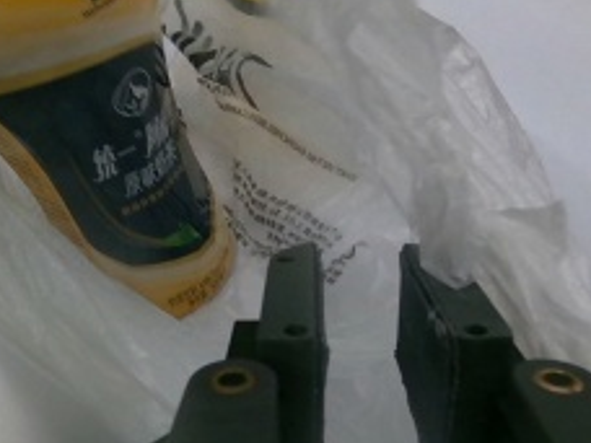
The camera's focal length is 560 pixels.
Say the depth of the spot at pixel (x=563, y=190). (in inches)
I'd estimate 9.5 in.
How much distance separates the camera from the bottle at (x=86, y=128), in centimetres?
About 14.0 cm.
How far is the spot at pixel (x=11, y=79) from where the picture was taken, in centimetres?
It's 12.5 cm away.
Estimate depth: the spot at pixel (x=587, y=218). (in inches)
The camera is 9.1 in from the spot at pixel (x=587, y=218).
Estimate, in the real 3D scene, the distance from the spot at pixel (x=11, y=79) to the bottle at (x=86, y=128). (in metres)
About 0.020 m, straight-line.
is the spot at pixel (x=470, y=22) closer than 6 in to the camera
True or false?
false
